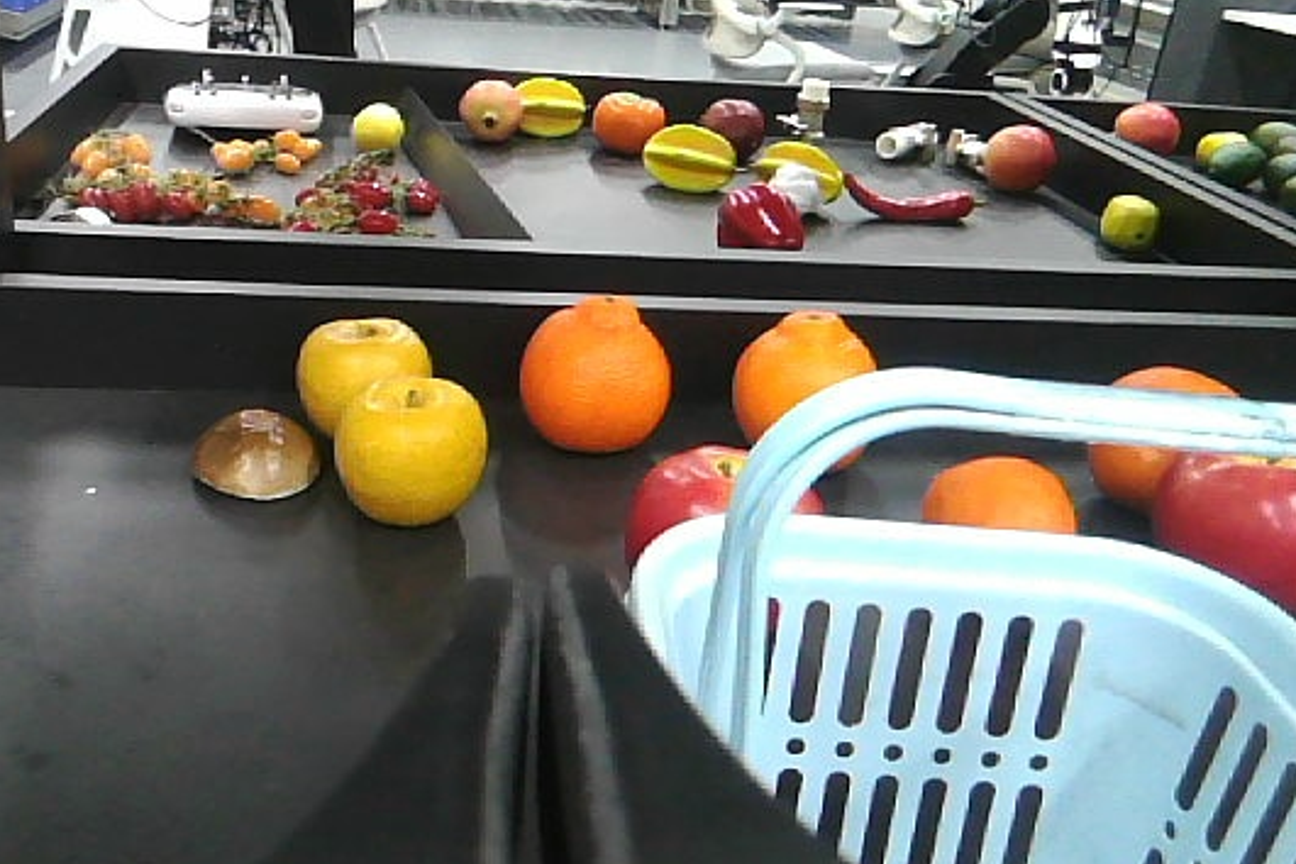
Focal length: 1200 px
Set the gripper width for the orange at (596,367): how wide is it (inches)? Number only.
=> 3.6
Looking at this photo, is the red apple at (1258,518) or the basket handle farther from where the picture was taken?
=> red apple
dist the basket handle at (877,403) to the red apple at (1258,518) (inches)? Number only.
=> 18.3
The orange at (596,367) — depth (inches)? Number only.
=> 28.6
